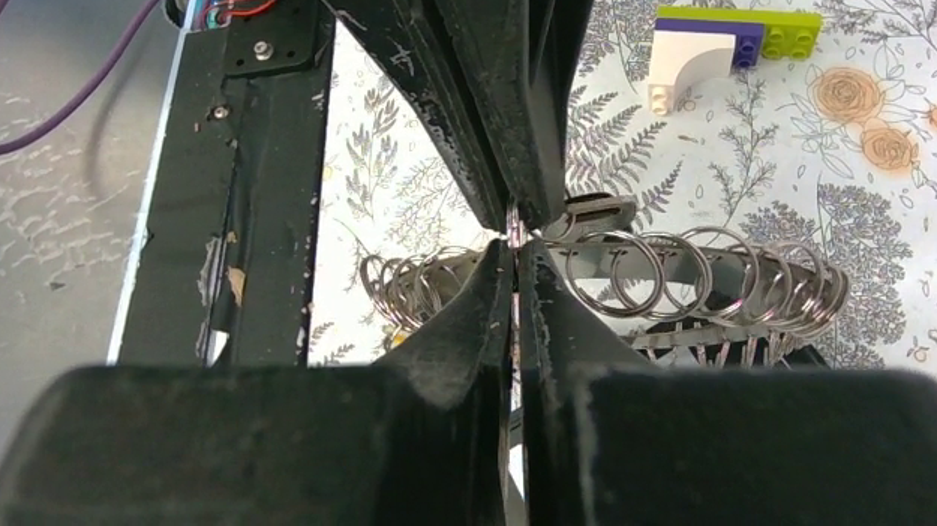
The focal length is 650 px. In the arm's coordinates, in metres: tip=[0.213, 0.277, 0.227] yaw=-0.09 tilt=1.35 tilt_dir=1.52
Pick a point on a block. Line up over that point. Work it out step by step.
Block: at (790, 24)
Where the gripper would land: (590, 393)
Offset right in the picture ≈ 0.130 m
Offset up in the picture ≈ 0.199 m
Picture right, in the arm's axes = (cos(yaw), sin(yaw)) = (cos(-0.09), sin(-0.09)) = (0.996, -0.090)
Picture up, in the arm's axes = (-sin(yaw), cos(yaw)) = (0.090, 0.996)
Move = offset right × picture right + offset up × picture up = 0.130 × (0.996, -0.090) + 0.199 × (0.090, 0.996) = (0.147, 0.187) m
Target = tip + move = (0.213, 0.277) + (0.147, 0.187) = (0.360, 0.464) m
Length of the move = √(0.147² + 0.187²) = 0.238 m
Lined up before moving (within 0.02 m)? 0.238 ≥ 0.02, so no
